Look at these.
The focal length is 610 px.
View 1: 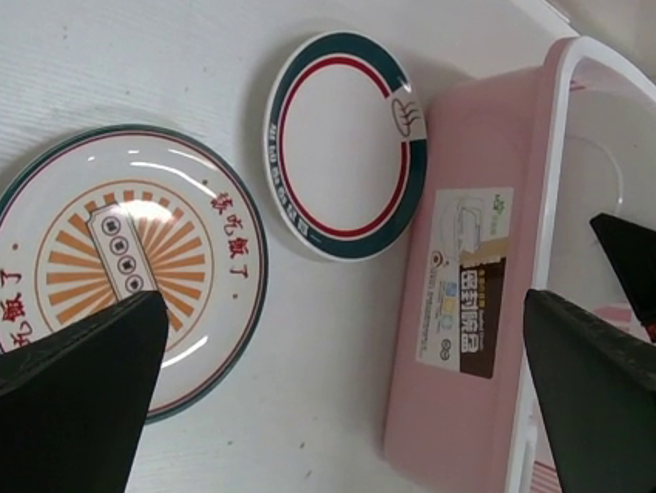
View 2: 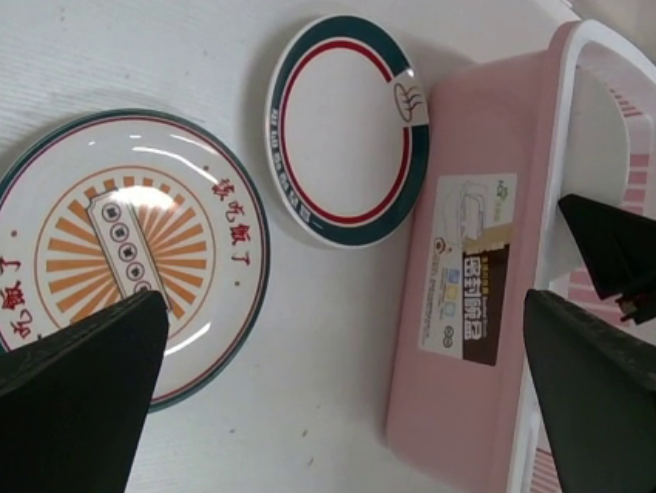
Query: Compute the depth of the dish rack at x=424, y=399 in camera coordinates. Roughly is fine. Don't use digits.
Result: five hundred two millimetres
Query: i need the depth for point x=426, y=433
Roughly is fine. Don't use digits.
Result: four hundred ninety-eight millimetres
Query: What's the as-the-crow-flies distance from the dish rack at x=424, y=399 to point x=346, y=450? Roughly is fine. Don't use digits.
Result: seventy-nine millimetres
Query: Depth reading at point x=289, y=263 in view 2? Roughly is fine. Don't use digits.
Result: four hundred fifty-four millimetres
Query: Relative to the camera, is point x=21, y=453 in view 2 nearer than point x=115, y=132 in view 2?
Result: yes
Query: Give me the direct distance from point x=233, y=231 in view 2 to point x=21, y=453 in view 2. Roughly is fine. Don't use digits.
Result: three hundred twenty millimetres
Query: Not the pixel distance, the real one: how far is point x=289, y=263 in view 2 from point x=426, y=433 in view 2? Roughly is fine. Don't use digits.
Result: one hundred eighty-five millimetres
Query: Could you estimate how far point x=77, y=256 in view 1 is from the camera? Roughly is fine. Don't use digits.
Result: three hundred fifty millimetres
